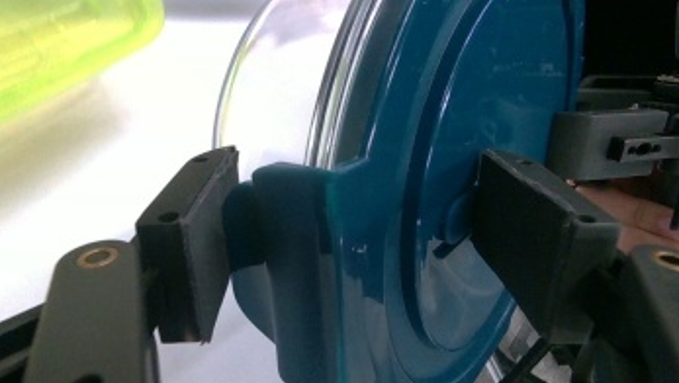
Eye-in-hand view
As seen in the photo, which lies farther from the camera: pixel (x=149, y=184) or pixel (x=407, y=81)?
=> Pixel (x=149, y=184)
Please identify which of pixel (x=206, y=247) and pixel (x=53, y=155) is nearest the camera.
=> Pixel (x=206, y=247)
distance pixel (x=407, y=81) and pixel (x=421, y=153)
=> 1.6cm
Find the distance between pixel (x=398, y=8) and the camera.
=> 8.2cm
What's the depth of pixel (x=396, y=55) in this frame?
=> 8.1cm
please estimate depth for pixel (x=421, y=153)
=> 9.2cm
